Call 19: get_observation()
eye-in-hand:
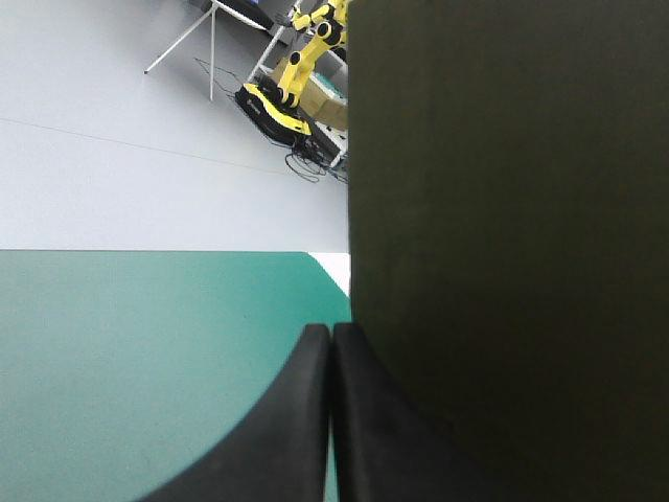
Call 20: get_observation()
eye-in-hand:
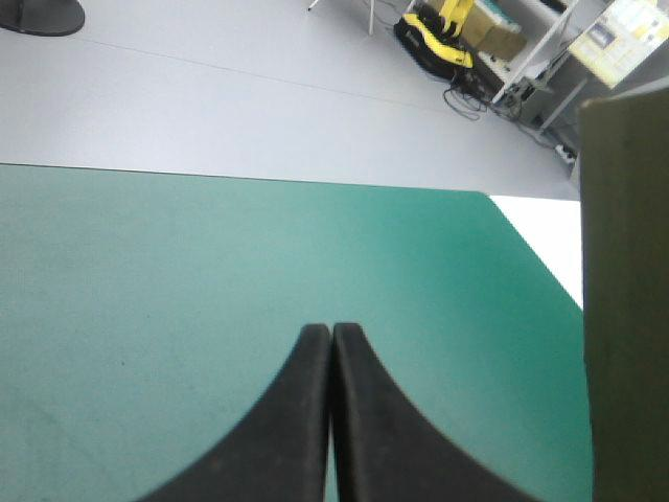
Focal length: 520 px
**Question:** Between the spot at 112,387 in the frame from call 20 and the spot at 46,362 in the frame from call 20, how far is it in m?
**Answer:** Approx. 0.05 m.

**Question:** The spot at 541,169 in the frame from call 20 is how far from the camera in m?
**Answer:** Approx. 3.54 m.

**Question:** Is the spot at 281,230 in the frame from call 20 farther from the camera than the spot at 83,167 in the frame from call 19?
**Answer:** No.

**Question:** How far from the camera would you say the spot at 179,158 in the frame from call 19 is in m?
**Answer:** Approx. 2.75 m.

